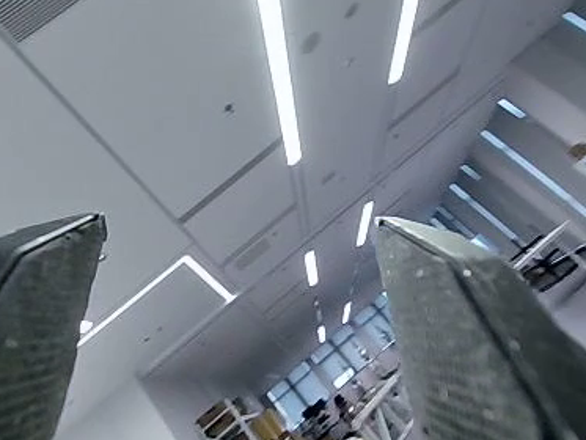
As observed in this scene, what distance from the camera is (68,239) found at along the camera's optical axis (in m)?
0.082

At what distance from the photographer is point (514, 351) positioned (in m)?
0.060

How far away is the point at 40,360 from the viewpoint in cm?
7.2

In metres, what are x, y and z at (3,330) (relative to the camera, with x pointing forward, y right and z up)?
(0.062, -0.039, -0.015)

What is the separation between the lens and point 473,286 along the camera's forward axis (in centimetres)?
6.9

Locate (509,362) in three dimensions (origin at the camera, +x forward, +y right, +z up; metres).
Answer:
(0.060, 0.025, -0.017)

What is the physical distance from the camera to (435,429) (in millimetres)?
79

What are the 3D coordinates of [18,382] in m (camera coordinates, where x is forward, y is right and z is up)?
(0.065, -0.039, -0.023)

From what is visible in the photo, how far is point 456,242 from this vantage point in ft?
0.268

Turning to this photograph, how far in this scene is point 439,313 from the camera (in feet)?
0.249

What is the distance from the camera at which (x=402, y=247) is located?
9.0cm

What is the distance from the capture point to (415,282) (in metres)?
0.085
